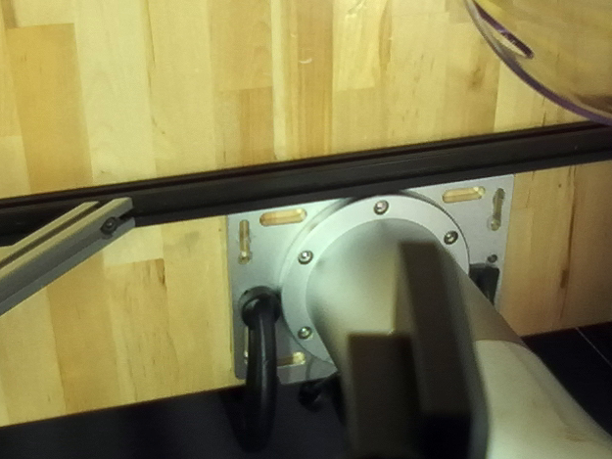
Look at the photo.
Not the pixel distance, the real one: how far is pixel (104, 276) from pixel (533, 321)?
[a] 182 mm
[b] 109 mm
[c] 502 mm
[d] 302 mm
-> d
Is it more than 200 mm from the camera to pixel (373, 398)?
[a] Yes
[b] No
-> b
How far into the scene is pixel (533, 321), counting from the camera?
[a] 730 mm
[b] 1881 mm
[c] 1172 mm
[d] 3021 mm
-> a
